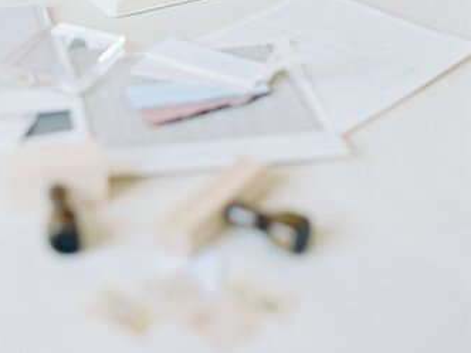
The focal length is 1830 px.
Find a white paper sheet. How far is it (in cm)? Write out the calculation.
Pixel: (212, 131)
Opposite edges: (90, 128), (331, 125)
Size in the image = √((331 − 90)² + (128 − 125)²) = 241 px
True size ≈ 14.1 cm
Depth = focal length × true size / size in the image = 1830 × 14.1 / 241 = 107.1 cm
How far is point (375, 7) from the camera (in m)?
1.23
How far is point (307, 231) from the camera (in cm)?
98.3
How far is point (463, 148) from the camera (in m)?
1.07
